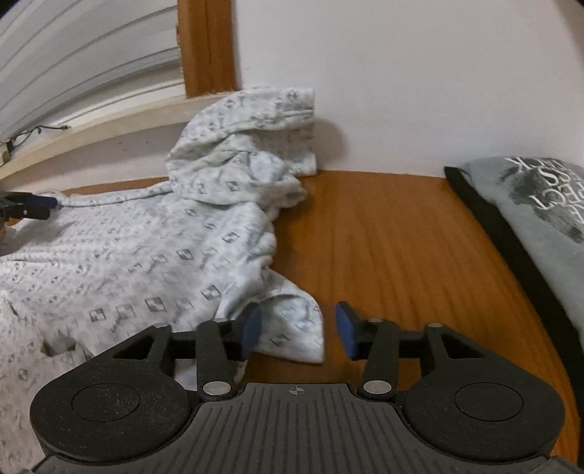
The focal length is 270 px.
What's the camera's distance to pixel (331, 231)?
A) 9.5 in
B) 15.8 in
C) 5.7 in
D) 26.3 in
A
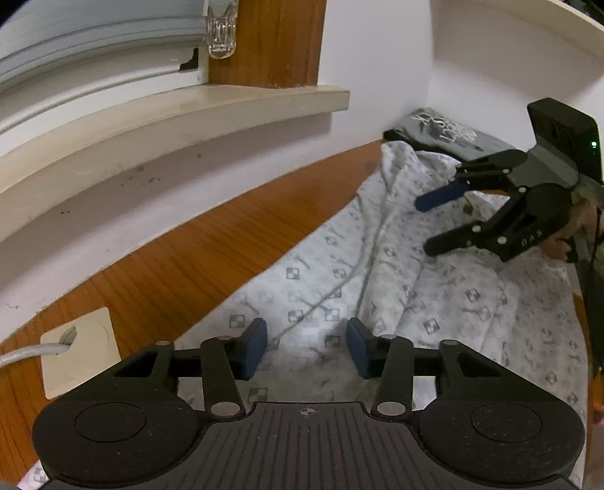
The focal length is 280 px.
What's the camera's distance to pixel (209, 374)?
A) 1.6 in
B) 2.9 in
B
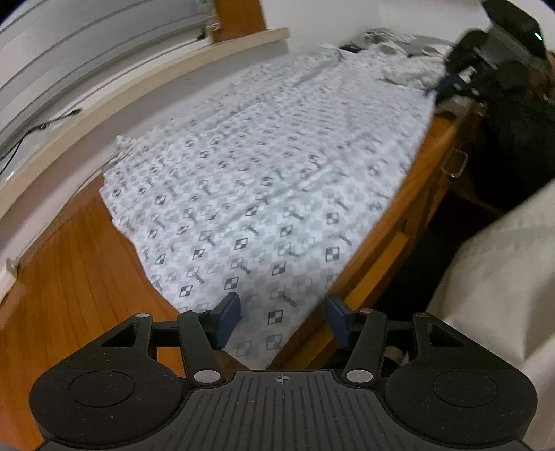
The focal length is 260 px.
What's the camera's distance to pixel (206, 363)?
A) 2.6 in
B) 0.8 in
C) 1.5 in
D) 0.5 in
A
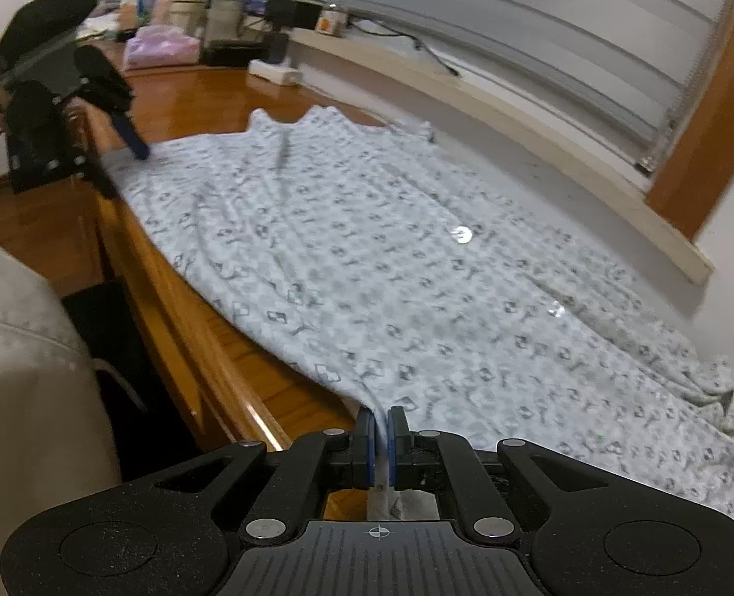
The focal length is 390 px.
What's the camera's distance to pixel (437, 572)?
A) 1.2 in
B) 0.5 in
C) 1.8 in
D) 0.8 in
C
